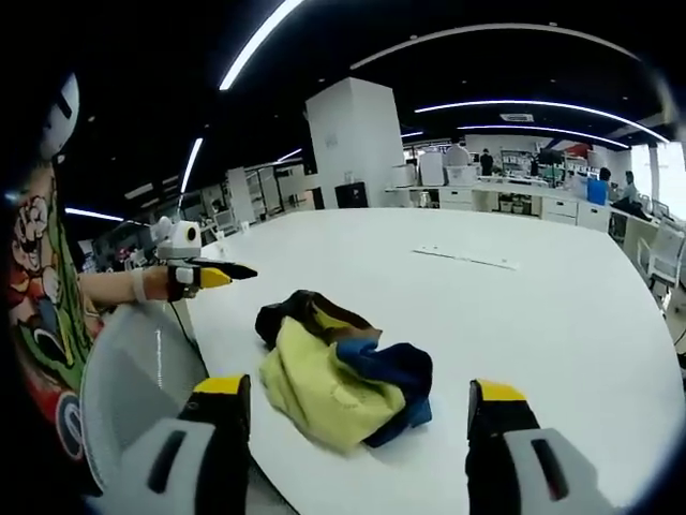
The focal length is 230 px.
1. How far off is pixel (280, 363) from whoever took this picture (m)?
0.249
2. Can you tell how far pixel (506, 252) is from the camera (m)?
0.510
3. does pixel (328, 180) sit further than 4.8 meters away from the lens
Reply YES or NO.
NO
